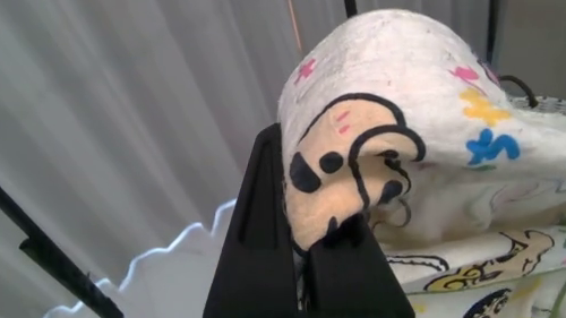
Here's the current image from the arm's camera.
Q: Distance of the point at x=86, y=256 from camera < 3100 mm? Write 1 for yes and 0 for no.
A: 1
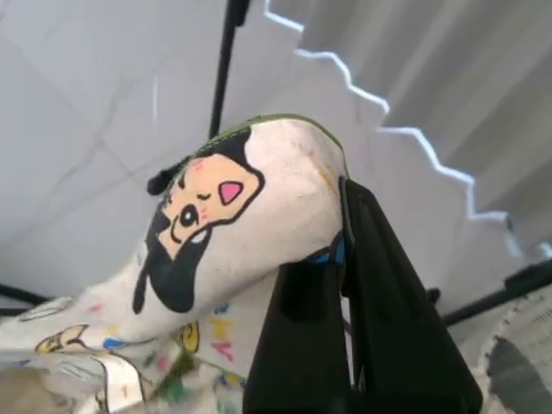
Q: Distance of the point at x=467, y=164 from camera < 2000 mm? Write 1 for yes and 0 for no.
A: 1
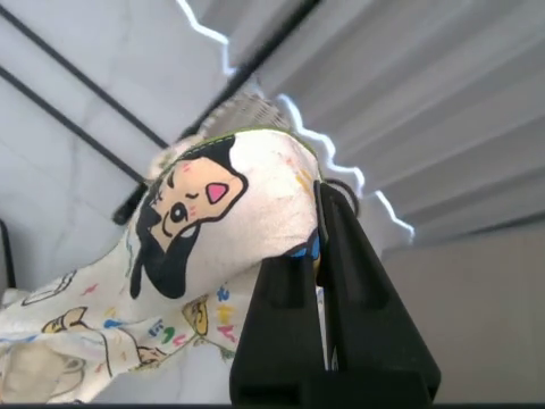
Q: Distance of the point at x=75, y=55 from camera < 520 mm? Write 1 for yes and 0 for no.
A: 0
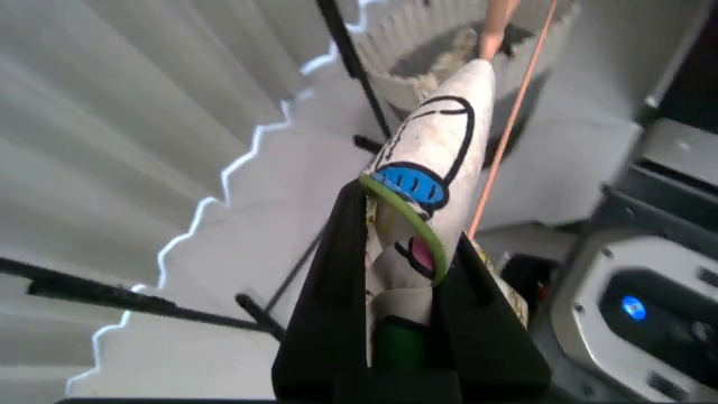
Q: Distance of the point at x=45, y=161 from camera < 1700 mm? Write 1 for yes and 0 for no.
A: 1
